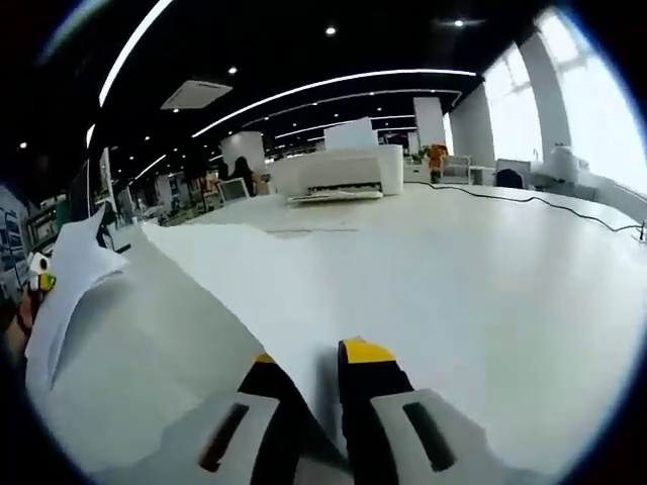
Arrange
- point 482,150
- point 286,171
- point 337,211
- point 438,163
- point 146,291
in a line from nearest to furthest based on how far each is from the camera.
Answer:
point 146,291 → point 337,211 → point 286,171 → point 438,163 → point 482,150

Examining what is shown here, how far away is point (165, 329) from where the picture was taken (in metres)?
0.139

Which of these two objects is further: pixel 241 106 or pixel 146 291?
pixel 241 106

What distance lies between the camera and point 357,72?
2986 mm

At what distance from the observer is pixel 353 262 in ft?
0.751

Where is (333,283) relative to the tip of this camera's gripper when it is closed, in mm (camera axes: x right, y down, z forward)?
(-3, -21, 63)

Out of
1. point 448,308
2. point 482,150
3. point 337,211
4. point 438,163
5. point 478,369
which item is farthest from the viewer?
point 482,150

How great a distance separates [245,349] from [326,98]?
18.672 feet

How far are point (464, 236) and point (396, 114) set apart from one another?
21.343ft

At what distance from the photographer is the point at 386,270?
0.660 feet

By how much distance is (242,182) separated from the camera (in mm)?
2646

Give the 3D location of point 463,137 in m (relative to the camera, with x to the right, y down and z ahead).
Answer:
(3.696, -2.863, 4.230)

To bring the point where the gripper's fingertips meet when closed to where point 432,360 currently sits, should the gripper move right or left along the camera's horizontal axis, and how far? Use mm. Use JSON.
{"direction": "right", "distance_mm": 49}

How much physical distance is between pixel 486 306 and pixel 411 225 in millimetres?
214

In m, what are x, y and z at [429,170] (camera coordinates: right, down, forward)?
(1.509, -1.086, 2.668)

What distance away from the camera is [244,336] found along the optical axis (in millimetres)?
136

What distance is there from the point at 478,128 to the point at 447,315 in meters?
5.343

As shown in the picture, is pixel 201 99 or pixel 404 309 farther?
pixel 201 99

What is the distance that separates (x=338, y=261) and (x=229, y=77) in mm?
3869

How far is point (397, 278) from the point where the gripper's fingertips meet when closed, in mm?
84

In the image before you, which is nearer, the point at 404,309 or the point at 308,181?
the point at 404,309

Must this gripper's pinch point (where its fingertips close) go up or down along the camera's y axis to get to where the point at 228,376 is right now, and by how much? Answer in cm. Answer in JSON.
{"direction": "down", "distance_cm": 2.3}

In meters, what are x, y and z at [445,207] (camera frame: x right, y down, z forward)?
(0.262, -0.082, 0.404)

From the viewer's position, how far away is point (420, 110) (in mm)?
4239

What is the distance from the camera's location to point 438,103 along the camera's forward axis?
13.279 ft

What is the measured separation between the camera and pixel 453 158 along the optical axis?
2248mm

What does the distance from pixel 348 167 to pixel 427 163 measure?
2625 mm
